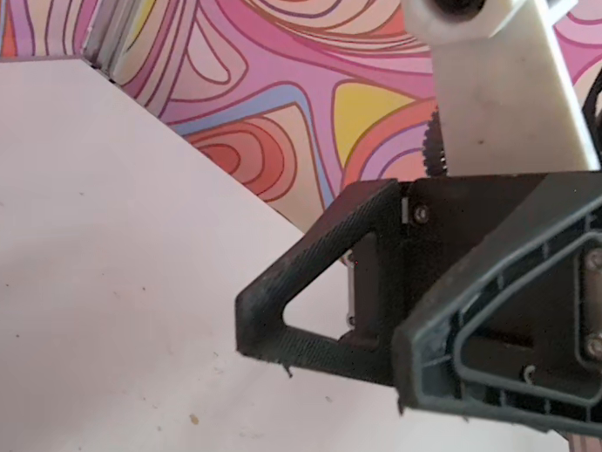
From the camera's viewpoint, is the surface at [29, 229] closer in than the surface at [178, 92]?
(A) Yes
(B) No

(A)

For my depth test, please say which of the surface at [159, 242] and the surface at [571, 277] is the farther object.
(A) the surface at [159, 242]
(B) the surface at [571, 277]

(A)

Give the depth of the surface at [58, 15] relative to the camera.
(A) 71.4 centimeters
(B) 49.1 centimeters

(A)

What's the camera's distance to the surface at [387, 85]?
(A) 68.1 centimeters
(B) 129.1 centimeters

(A)

